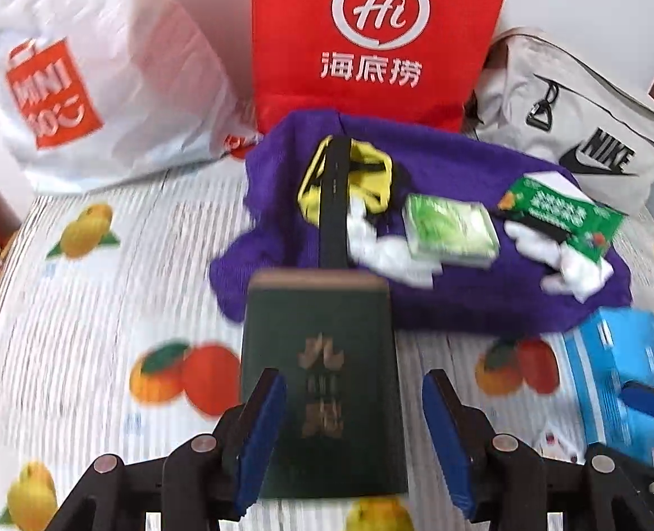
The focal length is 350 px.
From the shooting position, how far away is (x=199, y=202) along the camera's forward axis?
11.60 inches

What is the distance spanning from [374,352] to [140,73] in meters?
0.248

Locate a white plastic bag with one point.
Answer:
[96,63]

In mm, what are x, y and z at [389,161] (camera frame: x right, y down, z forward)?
(56, -95, 301)

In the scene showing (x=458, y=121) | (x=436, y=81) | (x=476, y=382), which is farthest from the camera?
(x=458, y=121)

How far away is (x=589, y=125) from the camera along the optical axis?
11.81 inches

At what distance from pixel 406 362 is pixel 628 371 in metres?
0.174

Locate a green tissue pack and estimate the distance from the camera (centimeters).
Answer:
(450, 231), 26.0 centimeters

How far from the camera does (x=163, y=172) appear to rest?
12.40 inches

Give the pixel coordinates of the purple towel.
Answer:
(472, 287)

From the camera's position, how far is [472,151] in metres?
0.339

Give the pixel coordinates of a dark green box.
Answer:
(323,383)

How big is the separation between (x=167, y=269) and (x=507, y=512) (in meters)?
0.265

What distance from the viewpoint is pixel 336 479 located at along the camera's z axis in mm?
129

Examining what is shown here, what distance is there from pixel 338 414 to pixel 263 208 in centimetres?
15.2

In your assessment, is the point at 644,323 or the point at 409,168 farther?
the point at 409,168

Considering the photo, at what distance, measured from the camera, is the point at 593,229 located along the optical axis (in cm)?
23.3

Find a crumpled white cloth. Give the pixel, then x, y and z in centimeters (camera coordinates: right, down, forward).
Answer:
[388, 248], at (4.6, -1.3, 25.7)

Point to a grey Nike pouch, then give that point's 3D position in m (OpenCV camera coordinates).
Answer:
(579,136), at (0.295, -0.162, 0.310)

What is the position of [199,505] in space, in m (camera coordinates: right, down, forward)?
(-0.027, 0.048, 0.054)

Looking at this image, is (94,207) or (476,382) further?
(94,207)

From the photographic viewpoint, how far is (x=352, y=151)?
0.304m

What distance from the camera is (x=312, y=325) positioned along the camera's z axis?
170mm
